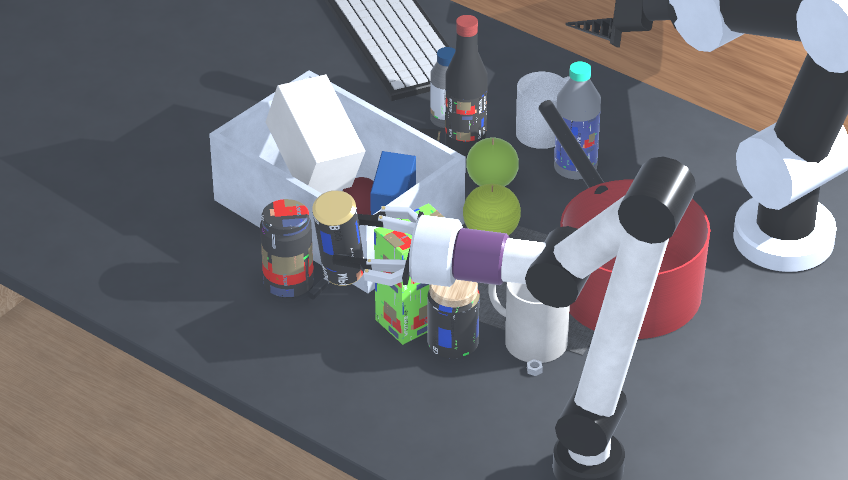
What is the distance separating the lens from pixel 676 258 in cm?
339.9

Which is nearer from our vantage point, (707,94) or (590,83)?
(590,83)

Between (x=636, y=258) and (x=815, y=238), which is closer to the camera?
(x=636, y=258)

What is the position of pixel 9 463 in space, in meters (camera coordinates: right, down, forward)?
(-0.670, 0.361, 3.970)

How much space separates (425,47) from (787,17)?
28.58 inches

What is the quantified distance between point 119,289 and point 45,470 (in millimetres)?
698

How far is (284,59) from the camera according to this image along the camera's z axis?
3.764 meters

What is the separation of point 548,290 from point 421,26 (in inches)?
37.28

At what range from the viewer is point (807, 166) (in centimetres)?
328.2

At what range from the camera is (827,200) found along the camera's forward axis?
3.503 meters

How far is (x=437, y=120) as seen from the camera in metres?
3.629

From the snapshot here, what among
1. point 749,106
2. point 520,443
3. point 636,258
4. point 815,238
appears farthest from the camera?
point 749,106

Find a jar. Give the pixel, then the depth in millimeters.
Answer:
(287, 248), 3281 millimeters

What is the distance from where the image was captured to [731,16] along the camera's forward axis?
336.1cm

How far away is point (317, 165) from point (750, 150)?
58.6 centimetres

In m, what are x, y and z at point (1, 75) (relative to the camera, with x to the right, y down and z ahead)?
(-0.643, -0.250, 3.734)

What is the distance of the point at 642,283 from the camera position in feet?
9.306

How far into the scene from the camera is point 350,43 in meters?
3.795
